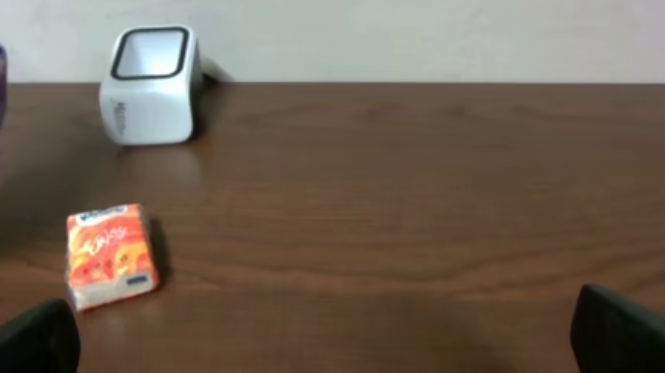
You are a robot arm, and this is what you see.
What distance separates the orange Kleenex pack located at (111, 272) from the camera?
12.1 in.

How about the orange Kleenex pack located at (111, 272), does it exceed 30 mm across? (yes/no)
Yes.

